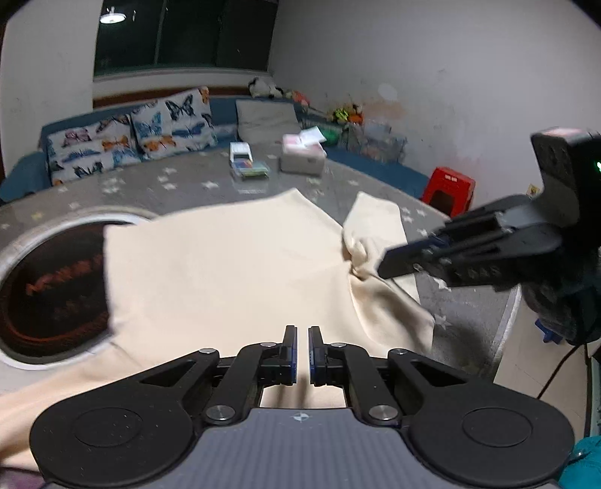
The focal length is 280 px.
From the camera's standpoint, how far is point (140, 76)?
1696 mm

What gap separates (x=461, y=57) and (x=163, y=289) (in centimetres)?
233.6

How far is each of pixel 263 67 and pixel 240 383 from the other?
3.583m

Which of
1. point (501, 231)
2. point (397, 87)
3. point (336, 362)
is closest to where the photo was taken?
point (336, 362)

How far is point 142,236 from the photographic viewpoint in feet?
0.935

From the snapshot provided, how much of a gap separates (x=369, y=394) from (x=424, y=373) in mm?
27

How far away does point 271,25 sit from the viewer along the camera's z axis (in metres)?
2.389

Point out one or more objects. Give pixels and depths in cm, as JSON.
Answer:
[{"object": "tissue box", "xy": [302, 158], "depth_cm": 51.8}, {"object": "cream garment", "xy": [225, 271], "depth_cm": 25.9}, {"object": "small toy car", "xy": [240, 154], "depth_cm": 56.2}, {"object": "sleeve", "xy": [361, 252], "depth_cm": 27.4}, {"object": "red stool", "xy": [449, 190], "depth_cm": 160.7}, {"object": "grey star-patterned table", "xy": [188, 184], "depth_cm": 42.9}]

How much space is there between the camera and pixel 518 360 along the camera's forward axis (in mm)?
1077

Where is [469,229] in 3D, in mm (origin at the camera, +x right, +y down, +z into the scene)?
(135, -28, 196)

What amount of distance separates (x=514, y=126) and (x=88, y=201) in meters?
2.251

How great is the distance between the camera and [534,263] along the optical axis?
4.55 inches

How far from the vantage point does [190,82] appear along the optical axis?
2.050 meters

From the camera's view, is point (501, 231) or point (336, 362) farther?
point (501, 231)

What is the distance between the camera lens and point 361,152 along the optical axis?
2039mm

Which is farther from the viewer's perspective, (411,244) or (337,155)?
(337,155)

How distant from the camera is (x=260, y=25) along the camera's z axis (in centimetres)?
232.3

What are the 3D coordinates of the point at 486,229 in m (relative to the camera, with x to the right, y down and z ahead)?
(0.147, -0.028, 0.186)
